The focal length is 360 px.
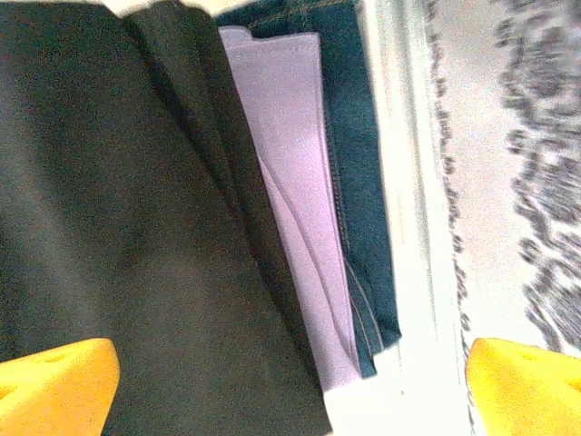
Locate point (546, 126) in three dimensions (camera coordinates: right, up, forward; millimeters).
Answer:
(119, 45, 165)

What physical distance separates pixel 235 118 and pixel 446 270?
19.5 cm

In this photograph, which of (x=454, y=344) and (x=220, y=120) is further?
(x=454, y=344)

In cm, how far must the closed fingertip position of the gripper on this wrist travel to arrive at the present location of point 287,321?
7.6

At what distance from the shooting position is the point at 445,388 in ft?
0.812

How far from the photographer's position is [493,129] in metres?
0.204

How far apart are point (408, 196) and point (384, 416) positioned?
0.503 ft

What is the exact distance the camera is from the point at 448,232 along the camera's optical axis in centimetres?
26.3

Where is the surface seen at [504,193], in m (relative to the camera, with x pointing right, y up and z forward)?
(0.121, 0.016, 0.200)

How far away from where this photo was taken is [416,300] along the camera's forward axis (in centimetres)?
26.5

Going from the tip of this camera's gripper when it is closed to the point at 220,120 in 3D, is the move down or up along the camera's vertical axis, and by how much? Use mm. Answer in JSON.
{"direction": "up", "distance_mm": 78}

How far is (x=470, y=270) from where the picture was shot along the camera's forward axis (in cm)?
24.4

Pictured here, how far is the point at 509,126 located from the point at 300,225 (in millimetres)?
125

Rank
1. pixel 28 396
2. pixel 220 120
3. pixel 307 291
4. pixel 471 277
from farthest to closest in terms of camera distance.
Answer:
pixel 471 277
pixel 307 291
pixel 220 120
pixel 28 396

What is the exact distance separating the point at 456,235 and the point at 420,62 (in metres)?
0.128

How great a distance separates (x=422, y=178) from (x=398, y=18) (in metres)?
0.116

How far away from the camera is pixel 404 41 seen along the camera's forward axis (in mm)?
256

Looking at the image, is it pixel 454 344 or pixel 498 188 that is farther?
pixel 454 344

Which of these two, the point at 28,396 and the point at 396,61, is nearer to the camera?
the point at 28,396

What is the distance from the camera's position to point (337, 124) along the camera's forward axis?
20.3cm

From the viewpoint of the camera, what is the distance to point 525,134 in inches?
7.06

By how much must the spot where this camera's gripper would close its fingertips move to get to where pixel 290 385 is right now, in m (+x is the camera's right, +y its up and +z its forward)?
(0.000, -0.041, 0.072)

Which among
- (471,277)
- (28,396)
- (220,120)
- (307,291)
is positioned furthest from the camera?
(471,277)

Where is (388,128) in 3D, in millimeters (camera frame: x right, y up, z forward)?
(71, 68, 258)

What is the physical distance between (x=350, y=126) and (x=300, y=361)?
132 mm

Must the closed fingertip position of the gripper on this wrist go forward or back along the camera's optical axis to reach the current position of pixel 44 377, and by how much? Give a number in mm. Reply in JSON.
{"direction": "back", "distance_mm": 23}

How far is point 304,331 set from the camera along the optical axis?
16.9 centimetres
